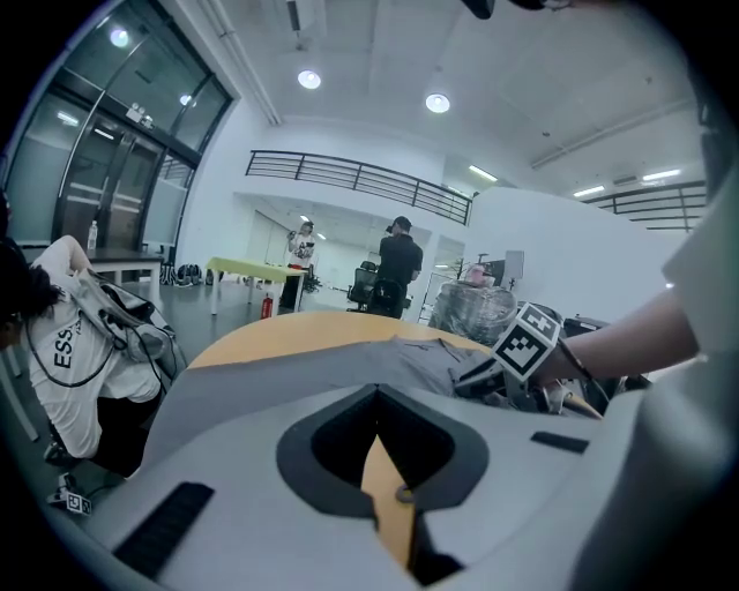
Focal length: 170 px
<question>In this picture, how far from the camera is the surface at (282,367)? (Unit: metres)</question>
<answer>0.26 m</answer>
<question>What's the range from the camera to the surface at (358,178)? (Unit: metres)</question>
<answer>3.81 m</answer>
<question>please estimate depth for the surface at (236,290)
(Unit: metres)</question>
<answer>3.36 m</answer>
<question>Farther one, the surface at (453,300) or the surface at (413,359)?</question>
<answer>The surface at (453,300)</answer>
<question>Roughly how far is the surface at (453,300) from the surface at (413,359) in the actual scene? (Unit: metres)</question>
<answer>1.14 m</answer>
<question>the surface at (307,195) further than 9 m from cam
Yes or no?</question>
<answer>No</answer>
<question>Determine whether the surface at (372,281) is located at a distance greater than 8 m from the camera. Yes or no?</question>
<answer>No</answer>
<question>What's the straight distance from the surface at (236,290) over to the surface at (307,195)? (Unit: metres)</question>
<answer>2.77 m</answer>
